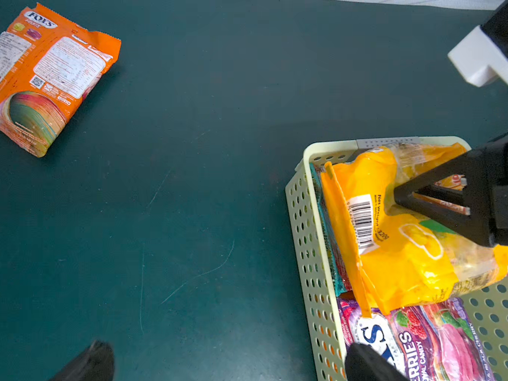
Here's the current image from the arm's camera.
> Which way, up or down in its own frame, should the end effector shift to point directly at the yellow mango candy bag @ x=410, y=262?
down
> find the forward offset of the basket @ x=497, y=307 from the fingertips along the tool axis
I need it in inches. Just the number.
5.3
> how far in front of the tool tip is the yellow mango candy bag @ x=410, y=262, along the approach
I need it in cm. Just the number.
9.9
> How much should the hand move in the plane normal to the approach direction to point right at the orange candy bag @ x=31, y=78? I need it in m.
left 0.234, up 0.091
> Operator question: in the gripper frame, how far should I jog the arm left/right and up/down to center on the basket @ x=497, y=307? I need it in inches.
right 11.4, down 4.6
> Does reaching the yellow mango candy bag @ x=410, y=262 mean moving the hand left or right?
right
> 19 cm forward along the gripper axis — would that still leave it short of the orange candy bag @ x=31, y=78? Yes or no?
Yes.
